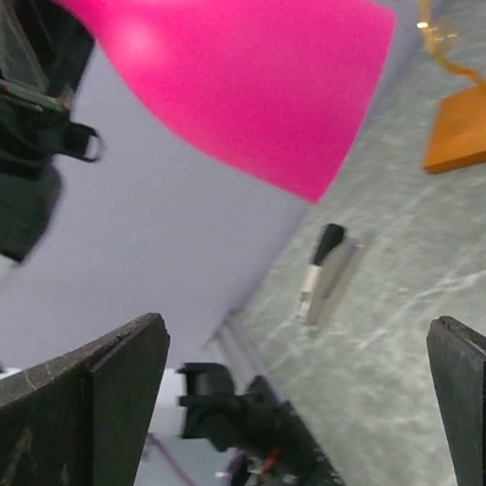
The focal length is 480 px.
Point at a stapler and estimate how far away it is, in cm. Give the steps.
Pixel: (338, 255)
Endpoints: (302, 322), (347, 236)
Size in the image = √((347 - 302)² + (322 - 236)²) = 97 px
True size ≈ 13.6 cm
Distance from the camera = focal length · true size / size in the image = 480 · 13.6 / 97 = 67.3 cm
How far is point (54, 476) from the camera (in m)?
0.08
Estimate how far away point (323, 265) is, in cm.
66.4
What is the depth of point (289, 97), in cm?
17.0
